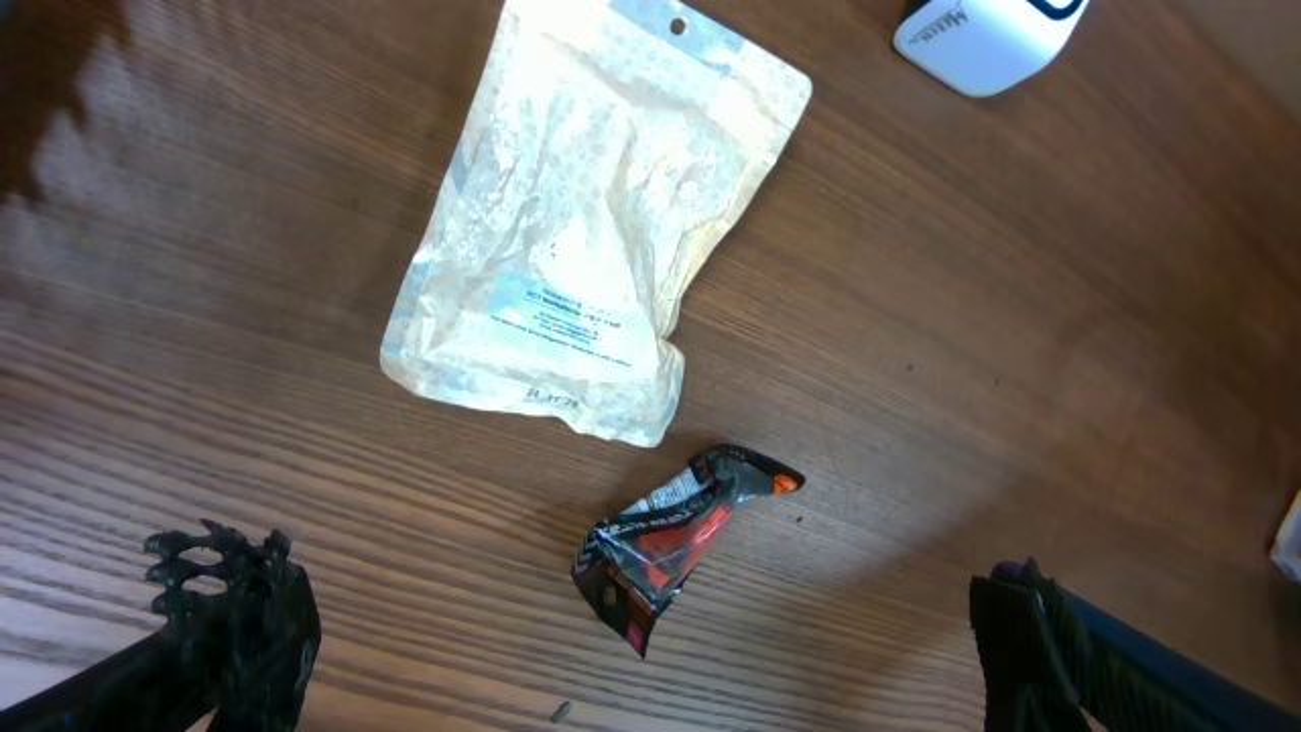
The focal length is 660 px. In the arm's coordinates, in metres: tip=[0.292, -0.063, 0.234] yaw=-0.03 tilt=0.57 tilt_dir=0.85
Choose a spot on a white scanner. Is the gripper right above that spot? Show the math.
White scanner: pixel (982, 41)
Going straight down, the gripper lands at: (462, 421)
Offset right in the picture ≈ 0.293 m
Offset up in the picture ≈ 0.220 m
Picture right, in the arm's axes = (cos(yaw), sin(yaw)) = (cos(-0.03), sin(-0.03)) = (1.000, -0.030)
Picture up, in the arm's axes = (-sin(yaw), cos(yaw)) = (0.030, 1.000)
Move = offset right * picture right + offset up * picture up = 0.293 * (1.000, -0.030) + 0.220 * (0.030, 1.000) = (0.300, 0.211) m
Target = tip + move = (0.292, -0.063) + (0.300, 0.211) = (0.592, 0.148) m
Distance to move = sqrt(0.300^2 + 0.211^2) = 0.367 m
Lined up (within 0.02 m)? 0.367 >= 0.02, so no
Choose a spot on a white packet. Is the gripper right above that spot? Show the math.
White packet: pixel (635, 110)
Going straight down, the gripper lands at: (462, 421)
Offset right in the picture ≈ 0.079 m
Offset up in the picture ≈ 0.153 m
Picture right, in the arm's axes = (cos(yaw), sin(yaw)) = (cos(-0.03), sin(-0.03)) = (1.000, -0.030)
Picture up, in the arm's axes = (-sin(yaw), cos(yaw)) = (0.030, 1.000)
Move = offset right * picture right + offset up * picture up = 0.079 * (1.000, -0.030) + 0.153 * (0.030, 1.000) = (0.084, 0.151) m
Target = tip + move = (0.292, -0.063) + (0.084, 0.151) = (0.376, 0.088) m
Distance to move = sqrt(0.084^2 + 0.151^2) = 0.173 m
Lined up (within 0.02 m)? 0.173 >= 0.02, so no
